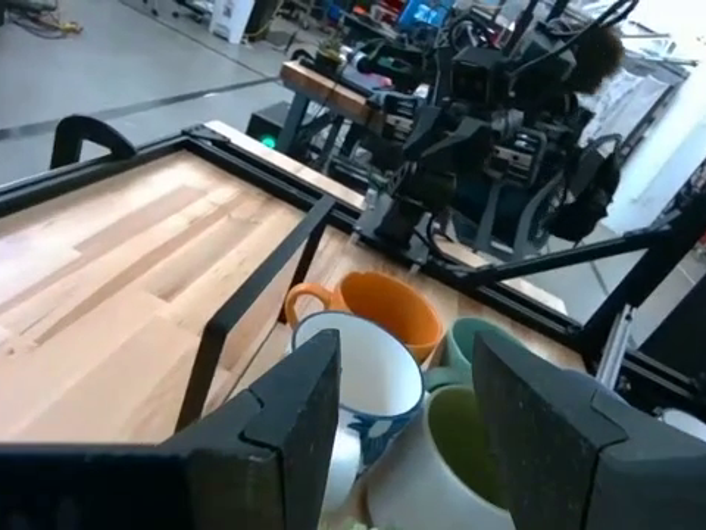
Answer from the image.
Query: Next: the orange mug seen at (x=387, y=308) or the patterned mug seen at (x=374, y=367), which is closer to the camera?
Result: the patterned mug
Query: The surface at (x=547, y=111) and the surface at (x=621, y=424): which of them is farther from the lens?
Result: the surface at (x=547, y=111)
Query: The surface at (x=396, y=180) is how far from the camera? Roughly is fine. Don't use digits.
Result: seven hundred fifty-one millimetres
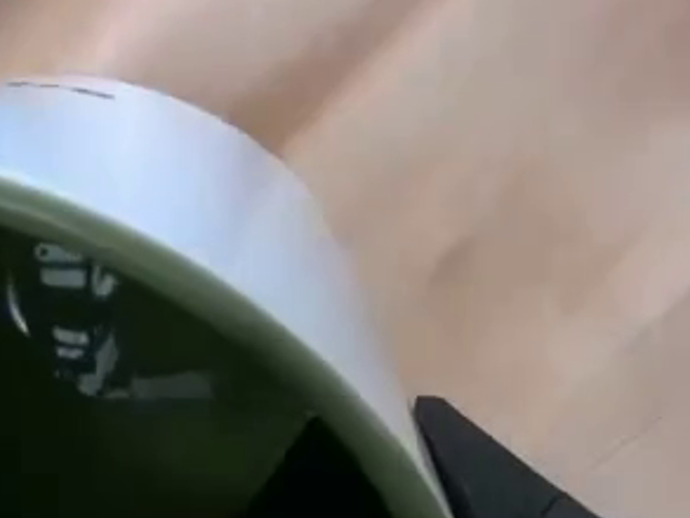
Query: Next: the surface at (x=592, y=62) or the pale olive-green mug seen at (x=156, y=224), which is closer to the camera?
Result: the pale olive-green mug seen at (x=156, y=224)
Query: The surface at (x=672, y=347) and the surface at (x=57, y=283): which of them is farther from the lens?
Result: the surface at (x=672, y=347)
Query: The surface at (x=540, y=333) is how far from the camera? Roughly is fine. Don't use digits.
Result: one hundred seventy-five millimetres
